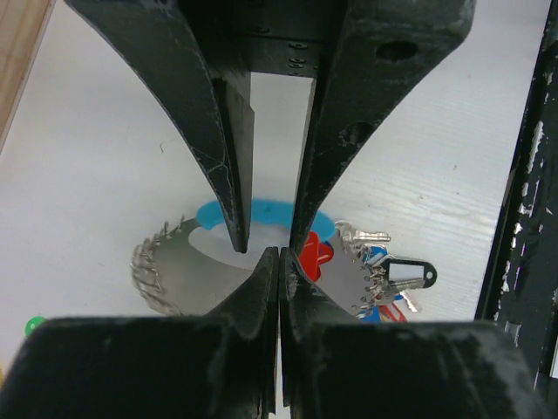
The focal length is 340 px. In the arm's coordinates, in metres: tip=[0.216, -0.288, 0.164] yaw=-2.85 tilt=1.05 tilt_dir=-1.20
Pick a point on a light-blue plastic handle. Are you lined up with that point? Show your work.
Light-blue plastic handle: pixel (268, 211)
Spot straight below the gripper: (304, 259)
Error right in the image ≈ -0.031 m
Error up in the image ≈ 0.042 m
Image right, in the arm's axes = (cos(yaw), sin(yaw)) = (cos(-2.85), sin(-2.85)) = (-0.958, -0.287)
Image up, in the arm's axes = (-sin(yaw), cos(yaw)) = (0.287, -0.958)
Move = error right * image right + error up * image up = -0.031 * (-0.958, -0.287) + 0.042 * (0.287, -0.958) = (0.042, -0.031) m
Target = tip + move = (0.216, -0.288) + (0.042, -0.031) = (0.258, -0.319) m
Distance to move = sqrt(0.042^2 + (-0.031)^2) = 0.052 m
Lined up (within 0.02 m)? 0.052 >= 0.02, so no
